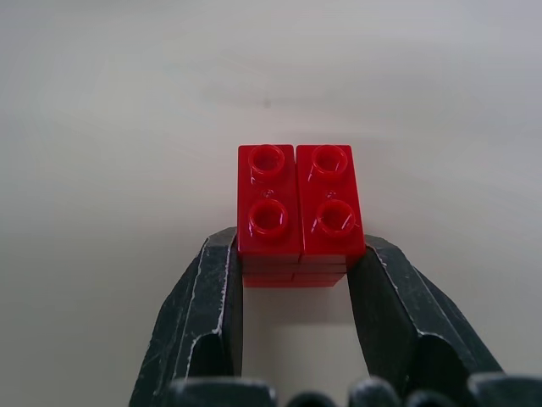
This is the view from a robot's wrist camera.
(1) Along the viewing direction, how far away is the cube at pixel column 294, row 208? Give it in inches. Reply in plain English.
Solution: Along the camera's viewing axis, the cube at pixel column 294, row 208 is 3.3 inches out.
(2) Given the spot at column 269, row 268 and the spot at column 407, row 365, return the one farther from the camera. Reply in plain English.
Solution: In this photo, of the spot at column 269, row 268 and the spot at column 407, row 365, the more distant one is the spot at column 269, row 268.
(3) How far is the spot at column 163, row 317 from where the picture was taken? Give it in inches. Reply in plain English.
Solution: The spot at column 163, row 317 lies at roughly 2.4 inches from the camera.
(4) I'm checking: the spot at column 377, row 359 further than 1 inch from the camera? Reply YES or NO.
Solution: YES
(5) How far back from the lens is the spot at column 273, row 365? Give it in inches. Reply in plain English.
Solution: The photo places the spot at column 273, row 365 at a depth of 3.6 inches.
(6) Check: the spot at column 417, row 293 nearer than 1 inch to camera? Reply YES or NO.
Solution: NO
